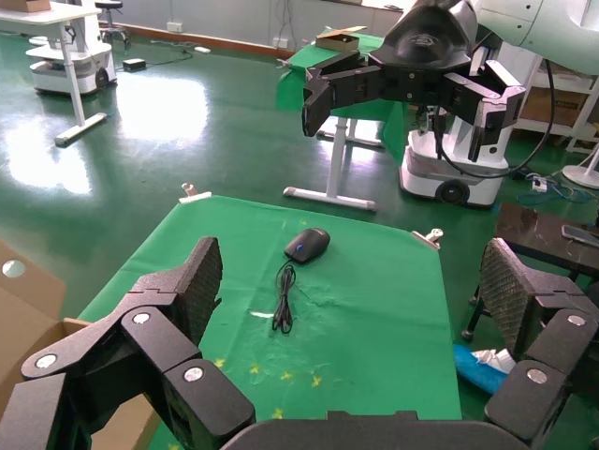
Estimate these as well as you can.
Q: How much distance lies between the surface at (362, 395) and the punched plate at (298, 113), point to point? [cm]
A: Punched plate not visible.
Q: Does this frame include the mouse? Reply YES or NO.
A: YES.
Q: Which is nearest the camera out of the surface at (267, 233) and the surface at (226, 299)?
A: The surface at (226, 299).
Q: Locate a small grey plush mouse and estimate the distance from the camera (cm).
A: Not visible.
